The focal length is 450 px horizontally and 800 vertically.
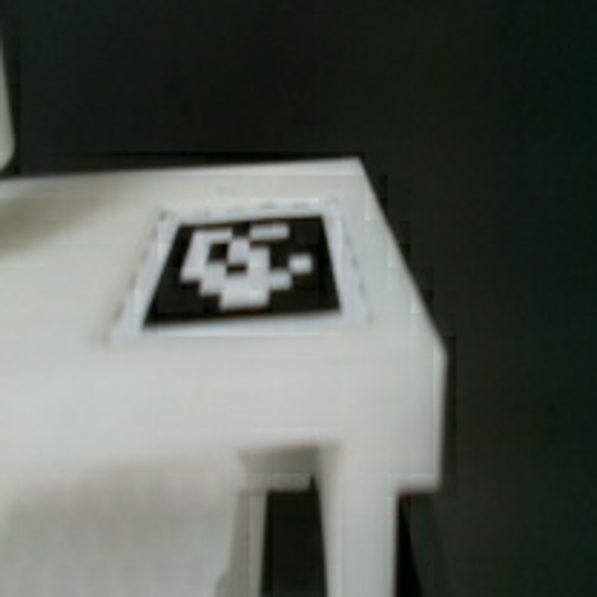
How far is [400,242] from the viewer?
0.13 meters

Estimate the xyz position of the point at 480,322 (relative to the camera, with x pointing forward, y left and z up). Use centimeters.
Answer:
(14.2, -5.7, -0.4)

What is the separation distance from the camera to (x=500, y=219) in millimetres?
135

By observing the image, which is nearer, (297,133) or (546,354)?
(297,133)

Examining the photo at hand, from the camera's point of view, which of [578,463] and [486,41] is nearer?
[486,41]

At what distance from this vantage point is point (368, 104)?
125 millimetres

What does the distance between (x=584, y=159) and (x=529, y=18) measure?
30 millimetres

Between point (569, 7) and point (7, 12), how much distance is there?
14.7cm

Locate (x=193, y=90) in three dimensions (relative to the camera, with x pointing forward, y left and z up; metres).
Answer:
(0.121, 0.028, 0.031)

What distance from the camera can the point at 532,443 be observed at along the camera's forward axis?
0.501 feet

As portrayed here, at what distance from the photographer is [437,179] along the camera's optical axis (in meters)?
0.13

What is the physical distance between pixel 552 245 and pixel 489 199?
23 mm

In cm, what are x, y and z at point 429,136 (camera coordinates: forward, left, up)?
(12.8, -3.7, 2.6)

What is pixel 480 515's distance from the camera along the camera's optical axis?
158 millimetres

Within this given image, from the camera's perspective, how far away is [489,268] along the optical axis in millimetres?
138

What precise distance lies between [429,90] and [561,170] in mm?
43

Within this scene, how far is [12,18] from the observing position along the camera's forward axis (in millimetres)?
114

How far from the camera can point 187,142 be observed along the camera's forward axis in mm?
124

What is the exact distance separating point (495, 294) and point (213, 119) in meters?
0.09

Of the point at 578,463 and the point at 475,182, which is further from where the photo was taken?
the point at 578,463
